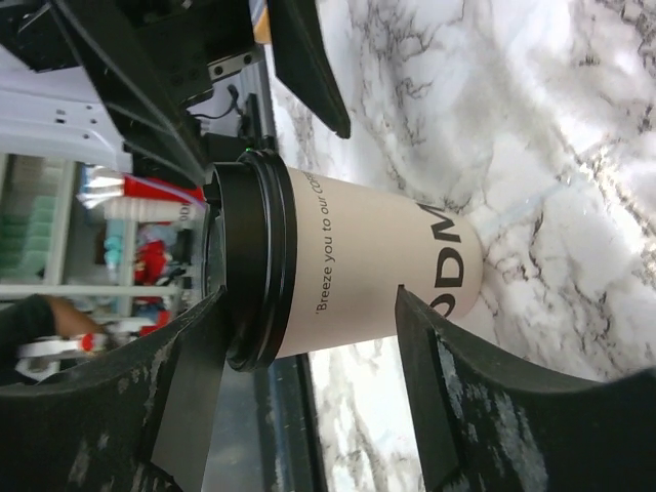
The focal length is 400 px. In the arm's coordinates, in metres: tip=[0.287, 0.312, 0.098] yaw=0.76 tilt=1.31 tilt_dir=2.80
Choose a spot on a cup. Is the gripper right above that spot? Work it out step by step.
Cup: at (315, 251)
Going straight down, the gripper lands at: (314, 301)
Error right in the picture ~ 0.009 m
Error up in the picture ~ 0.017 m
Picture right, in the arm's axes = (cos(yaw), sin(yaw)) = (cos(0.76), sin(0.76)) = (0.725, 0.689)
Picture up, in the arm's axes = (-sin(yaw), cos(yaw)) = (-0.689, 0.725)
Move = error right * picture right + error up * picture up = 0.009 * (0.725, 0.689) + 0.017 * (-0.689, 0.725) = (-0.005, 0.019) m
New position = tip + move = (0.287, 0.312) + (-0.005, 0.019) = (0.282, 0.331) m
Distance to move = sqrt((-0.005)**2 + 0.019**2) = 0.01965 m
Lined up (within 0.02 m)? 0.01965 < 0.02, so yes
